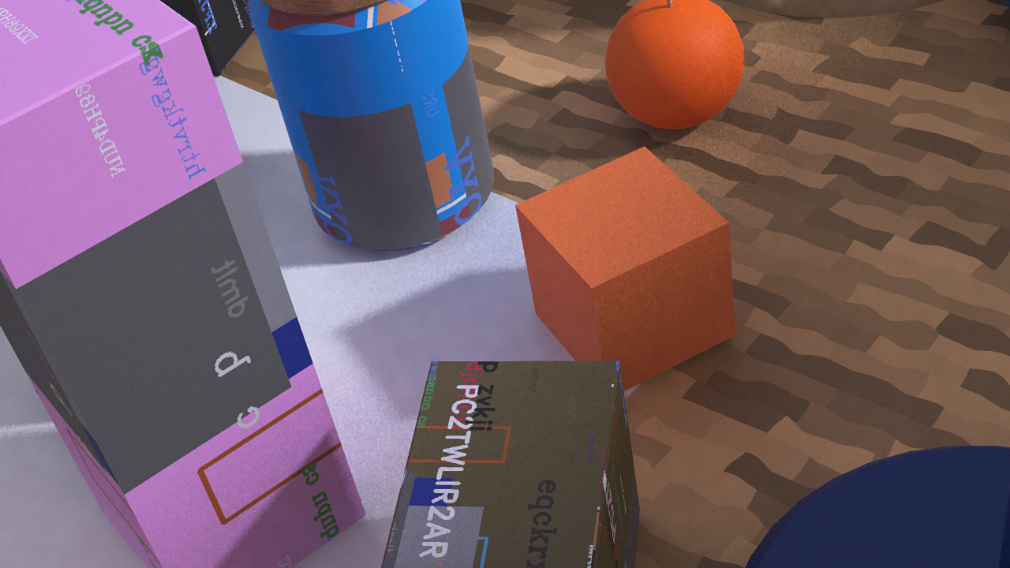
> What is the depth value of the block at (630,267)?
47.4 centimeters
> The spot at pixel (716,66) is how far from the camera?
58.5 centimeters
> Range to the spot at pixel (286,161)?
64.4 centimeters
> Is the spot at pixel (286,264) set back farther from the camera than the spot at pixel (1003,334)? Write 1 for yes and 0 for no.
1
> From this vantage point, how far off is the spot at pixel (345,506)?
47.3 centimeters
